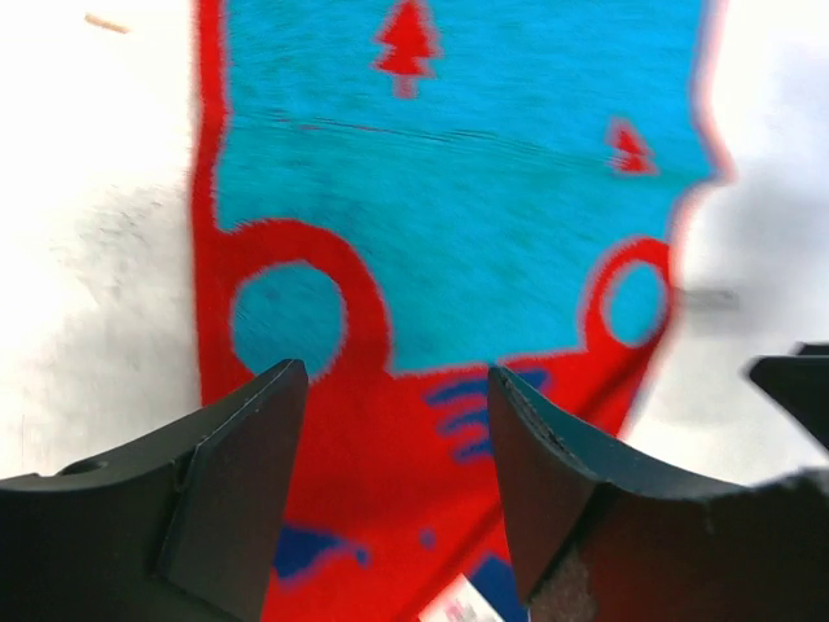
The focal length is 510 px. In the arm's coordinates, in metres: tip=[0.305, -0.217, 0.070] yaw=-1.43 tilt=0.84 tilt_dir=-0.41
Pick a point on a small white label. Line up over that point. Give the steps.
Small white label: at (461, 603)
Going straight down, the gripper lands at: (324, 334)
Offset right in the picture ≈ 0.073 m
Offset up in the picture ≈ -0.156 m
Picture right, in the arm's axes = (cos(yaw), sin(yaw)) = (cos(-1.43), sin(-1.43)) = (0.140, -0.990)
Picture up, in the arm's axes = (-sin(yaw), cos(yaw)) = (0.990, 0.140)
Move = offset right * picture right + offset up * picture up = 0.073 * (0.140, -0.990) + (-0.156) * (0.990, 0.140) = (-0.144, -0.094) m
New position = tip + move = (0.305, -0.217) + (-0.144, -0.094) = (0.161, -0.311) m
Distance to move = sqrt((-0.144)^2 + (-0.094)^2) = 0.172 m
Lined up to begin with (within 0.02 m)? 0.172 >= 0.02, so no
